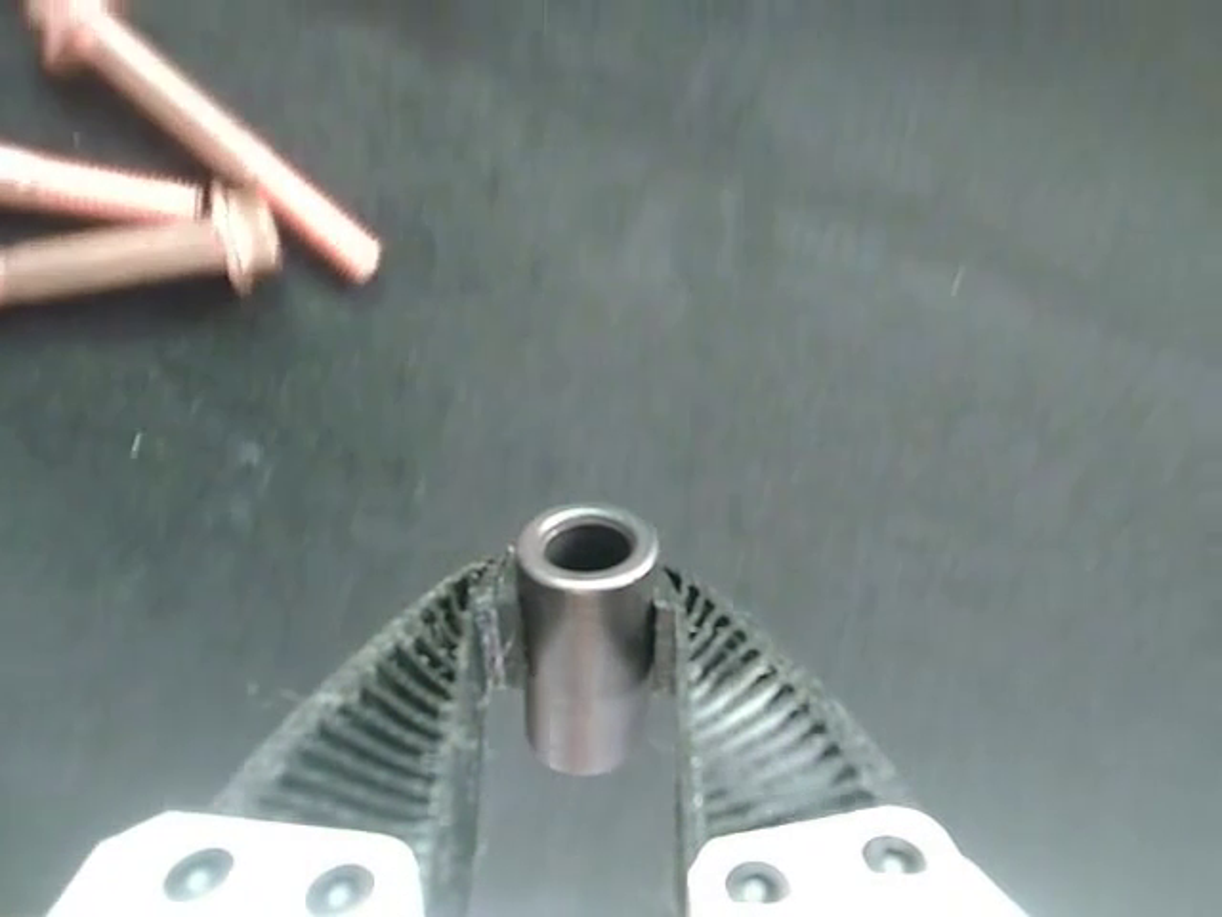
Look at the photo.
[request] How much length does the grey sleeve at (587, 660) have (centimetres)? Roughly is fine.
[reply] 4
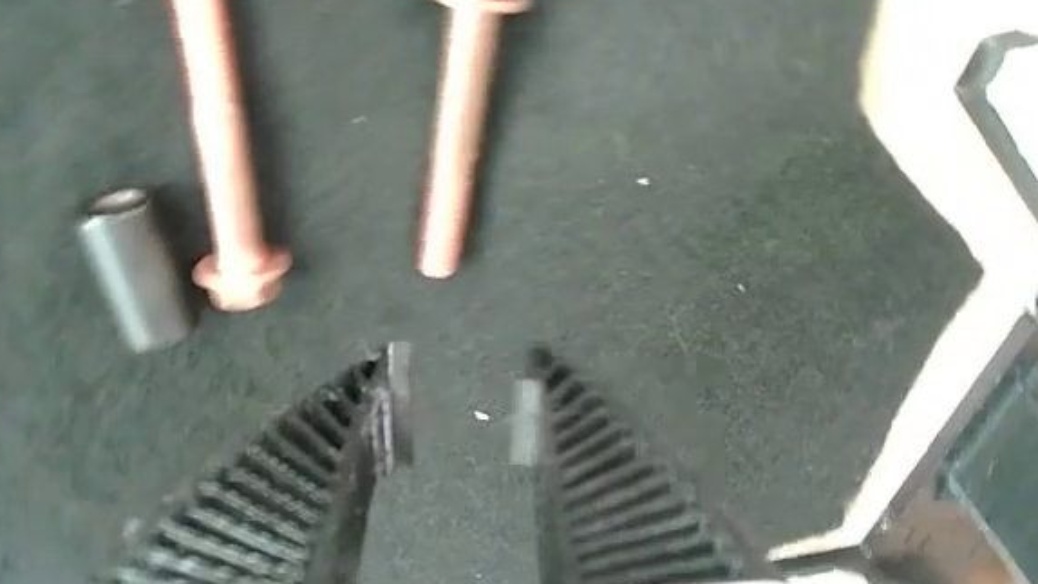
[request] How much length does the loose sleeve at (138, 272) have (centimetres)? Roughly is fine.
[reply] 4
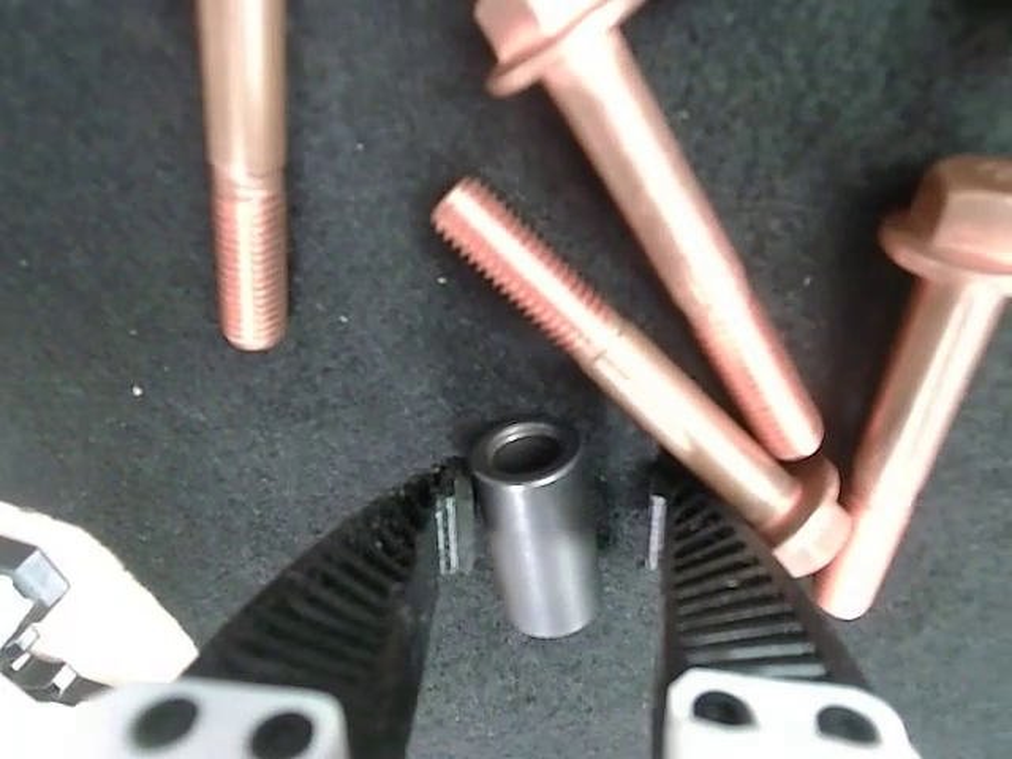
[request] How much length does the dark sleeve at (541, 544) have (centimetres)? Roughly is fine.
[reply] 4
